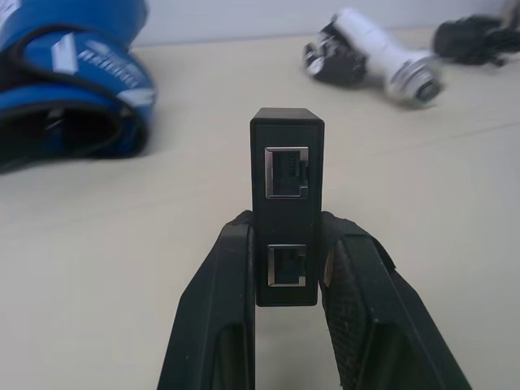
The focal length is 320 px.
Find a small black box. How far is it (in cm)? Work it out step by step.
Pixel: (288, 136)
Opposite edges: (253, 207), (320, 207)
Apparent size = 320 - 253 = 67 px
Real size ~ 1.8 cm
Depth = focal length * real size / apparent size = 320 * 1.8 / 67 = 8.6 cm
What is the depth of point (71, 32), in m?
0.23
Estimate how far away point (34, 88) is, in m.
0.20
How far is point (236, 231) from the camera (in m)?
0.08
